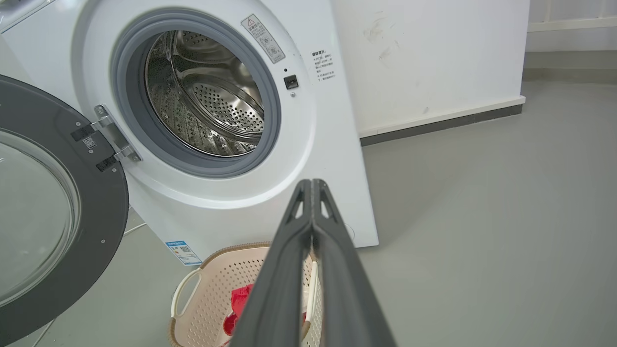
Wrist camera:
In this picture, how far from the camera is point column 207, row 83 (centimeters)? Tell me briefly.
From the viewpoint of this photo, point column 207, row 83 is 82 cm away.

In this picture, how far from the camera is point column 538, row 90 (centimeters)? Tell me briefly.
From the viewpoint of this photo, point column 538, row 90 is 110 cm away.

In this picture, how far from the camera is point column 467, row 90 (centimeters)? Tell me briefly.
From the viewpoint of this photo, point column 467, row 90 is 96 cm away.

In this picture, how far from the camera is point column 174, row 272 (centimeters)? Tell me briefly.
From the viewpoint of this photo, point column 174, row 272 is 81 cm away.

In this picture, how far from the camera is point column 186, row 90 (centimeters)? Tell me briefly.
From the viewpoint of this photo, point column 186, row 90 is 83 cm away.

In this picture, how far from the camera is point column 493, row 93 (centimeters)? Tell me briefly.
From the viewpoint of this photo, point column 493, row 93 is 96 cm away.

